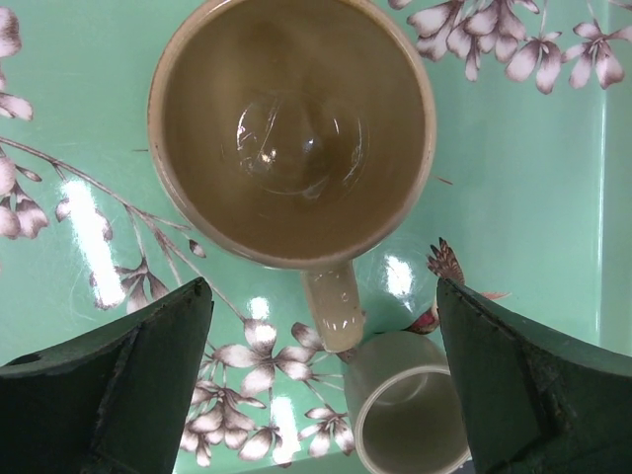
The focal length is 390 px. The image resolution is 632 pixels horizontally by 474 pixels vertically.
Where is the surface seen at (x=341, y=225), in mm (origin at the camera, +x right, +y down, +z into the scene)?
(7, -4, 140)

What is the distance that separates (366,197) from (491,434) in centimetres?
8.4

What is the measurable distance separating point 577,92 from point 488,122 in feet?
0.180

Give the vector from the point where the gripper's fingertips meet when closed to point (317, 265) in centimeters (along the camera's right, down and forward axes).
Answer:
(-0.2, -1.0, -2.7)

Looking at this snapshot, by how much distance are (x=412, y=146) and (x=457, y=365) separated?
0.072m

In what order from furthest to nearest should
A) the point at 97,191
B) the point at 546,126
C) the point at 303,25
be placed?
1. the point at 546,126
2. the point at 97,191
3. the point at 303,25

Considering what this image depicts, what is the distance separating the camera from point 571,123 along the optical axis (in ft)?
0.712

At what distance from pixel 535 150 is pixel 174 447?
8.89 inches

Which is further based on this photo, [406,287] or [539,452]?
[406,287]

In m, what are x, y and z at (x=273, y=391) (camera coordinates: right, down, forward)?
(-0.028, 0.091, 0.228)

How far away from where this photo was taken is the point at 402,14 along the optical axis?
19.4 centimetres

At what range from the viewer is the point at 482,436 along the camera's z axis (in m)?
0.105

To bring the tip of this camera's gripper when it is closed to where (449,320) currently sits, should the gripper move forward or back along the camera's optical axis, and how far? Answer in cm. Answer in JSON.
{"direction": "back", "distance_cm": 1.8}

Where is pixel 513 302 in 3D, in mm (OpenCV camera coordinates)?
(119, 40, 236)

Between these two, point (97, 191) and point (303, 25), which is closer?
point (303, 25)

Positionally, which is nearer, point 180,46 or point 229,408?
point 180,46

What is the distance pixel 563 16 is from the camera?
0.670ft

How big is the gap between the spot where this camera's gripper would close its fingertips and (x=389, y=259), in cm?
8.1

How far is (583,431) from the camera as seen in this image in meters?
0.064

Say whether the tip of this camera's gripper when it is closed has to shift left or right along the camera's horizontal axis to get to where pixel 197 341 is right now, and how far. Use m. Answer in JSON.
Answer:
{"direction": "left", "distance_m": 0.044}

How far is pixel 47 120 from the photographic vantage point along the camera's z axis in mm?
184

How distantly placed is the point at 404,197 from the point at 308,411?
166mm

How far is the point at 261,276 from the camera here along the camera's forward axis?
0.697 ft

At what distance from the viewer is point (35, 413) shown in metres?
0.060

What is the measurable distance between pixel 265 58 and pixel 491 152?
0.447ft

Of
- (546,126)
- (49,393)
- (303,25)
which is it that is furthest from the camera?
(546,126)

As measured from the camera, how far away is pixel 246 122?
7.20 inches
